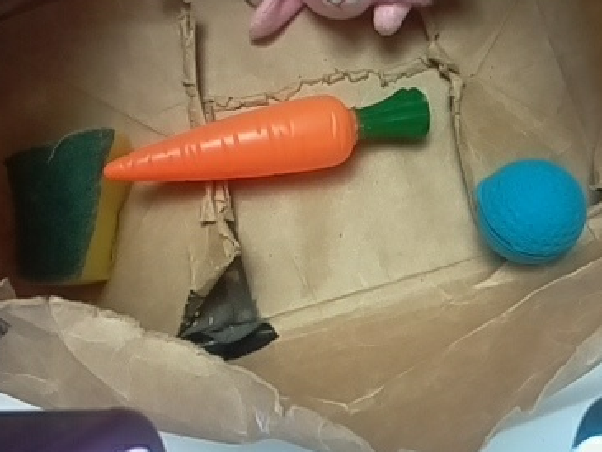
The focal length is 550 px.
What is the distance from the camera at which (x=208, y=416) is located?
105mm

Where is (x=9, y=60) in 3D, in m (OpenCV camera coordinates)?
(-0.123, -0.070, 0.234)

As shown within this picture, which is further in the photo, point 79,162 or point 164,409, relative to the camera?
point 79,162

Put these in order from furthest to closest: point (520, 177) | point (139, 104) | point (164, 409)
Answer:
point (139, 104), point (520, 177), point (164, 409)

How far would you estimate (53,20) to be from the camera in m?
0.232

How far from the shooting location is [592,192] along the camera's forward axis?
8.31 inches

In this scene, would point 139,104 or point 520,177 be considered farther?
point 139,104

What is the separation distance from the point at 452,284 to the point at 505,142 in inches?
2.58

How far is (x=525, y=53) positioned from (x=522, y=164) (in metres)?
0.065

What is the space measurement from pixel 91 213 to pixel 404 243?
0.407 feet

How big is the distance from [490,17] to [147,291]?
188 millimetres

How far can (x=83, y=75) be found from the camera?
0.234 meters

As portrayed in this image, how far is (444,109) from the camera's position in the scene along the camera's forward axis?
0.766ft

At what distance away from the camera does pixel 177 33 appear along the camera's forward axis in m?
0.233

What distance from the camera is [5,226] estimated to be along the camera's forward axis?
8.13 inches

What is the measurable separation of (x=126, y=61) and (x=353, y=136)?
0.330ft

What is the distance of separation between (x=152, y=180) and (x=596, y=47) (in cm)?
19.0

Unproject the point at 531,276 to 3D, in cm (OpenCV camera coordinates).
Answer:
(9.2, 2.0, 20.9)

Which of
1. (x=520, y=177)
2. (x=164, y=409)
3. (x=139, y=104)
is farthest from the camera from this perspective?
(x=139, y=104)

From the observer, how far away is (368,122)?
8.73 inches

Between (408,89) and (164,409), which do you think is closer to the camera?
(164,409)

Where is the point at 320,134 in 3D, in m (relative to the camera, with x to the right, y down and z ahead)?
(0.007, -0.035, 0.213)

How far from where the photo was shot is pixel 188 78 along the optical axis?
0.232 metres
